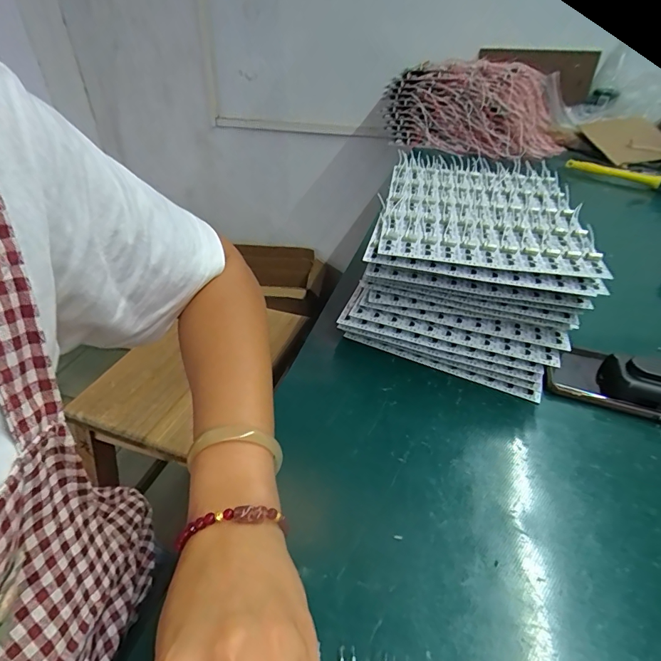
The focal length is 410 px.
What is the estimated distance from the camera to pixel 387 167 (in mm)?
1175

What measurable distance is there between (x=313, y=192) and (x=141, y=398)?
1.055 metres

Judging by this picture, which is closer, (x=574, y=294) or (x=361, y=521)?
(x=361, y=521)

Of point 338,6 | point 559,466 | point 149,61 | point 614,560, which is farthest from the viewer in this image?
point 149,61

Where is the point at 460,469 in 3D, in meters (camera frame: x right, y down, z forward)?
(0.102, 0.109, 0.322)

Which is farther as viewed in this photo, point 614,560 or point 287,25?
point 287,25

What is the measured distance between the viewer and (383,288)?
40.9 cm

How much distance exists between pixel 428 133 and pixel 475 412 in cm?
88.1

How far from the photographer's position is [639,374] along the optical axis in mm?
368

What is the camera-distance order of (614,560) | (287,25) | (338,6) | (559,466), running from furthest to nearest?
(287,25) > (338,6) > (559,466) > (614,560)

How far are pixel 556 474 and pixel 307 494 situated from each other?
19.5 centimetres

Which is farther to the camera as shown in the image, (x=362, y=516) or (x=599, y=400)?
(x=599, y=400)

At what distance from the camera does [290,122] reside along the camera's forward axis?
133.9 cm

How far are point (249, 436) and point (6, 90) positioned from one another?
22.1 centimetres

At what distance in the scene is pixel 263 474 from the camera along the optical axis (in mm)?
252

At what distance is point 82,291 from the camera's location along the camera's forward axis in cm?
24.5

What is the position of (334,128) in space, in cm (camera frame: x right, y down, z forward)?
(1.2, -61.9, 126.0)

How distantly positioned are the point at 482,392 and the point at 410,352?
0.254 feet

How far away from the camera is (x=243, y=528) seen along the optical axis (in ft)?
0.732

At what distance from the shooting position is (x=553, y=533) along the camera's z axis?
28.5 cm

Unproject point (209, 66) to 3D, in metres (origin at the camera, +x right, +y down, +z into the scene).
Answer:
(-0.387, -0.845, 1.316)

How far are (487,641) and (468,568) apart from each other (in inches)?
1.53

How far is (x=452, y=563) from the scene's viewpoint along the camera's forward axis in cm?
26.6
